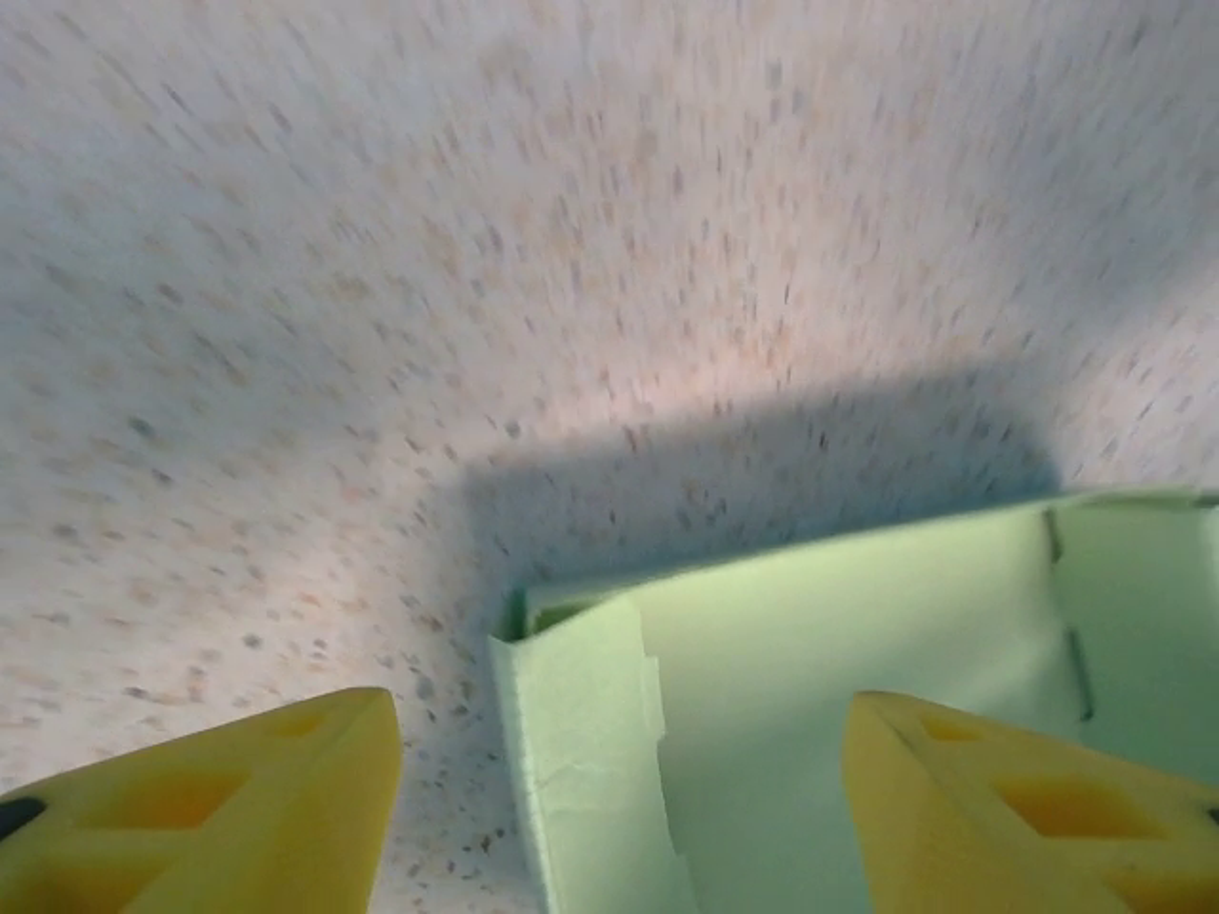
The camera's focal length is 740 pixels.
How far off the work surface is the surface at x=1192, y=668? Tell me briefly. Its height is 3.5 centimeters.
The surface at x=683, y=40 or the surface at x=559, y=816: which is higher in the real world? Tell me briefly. The surface at x=559, y=816 is higher.
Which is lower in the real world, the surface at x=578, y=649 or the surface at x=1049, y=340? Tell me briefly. The surface at x=1049, y=340 is lower.
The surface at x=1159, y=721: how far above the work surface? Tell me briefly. It's 2.3 centimeters up.
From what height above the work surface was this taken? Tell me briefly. It's 17.4 centimeters up.
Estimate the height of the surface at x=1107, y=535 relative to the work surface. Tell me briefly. Its height is 1.8 centimeters.
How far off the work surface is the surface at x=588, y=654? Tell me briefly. It's 2.9 centimeters up.
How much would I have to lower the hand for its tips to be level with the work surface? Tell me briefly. The tips are 8.3 centimeters up.
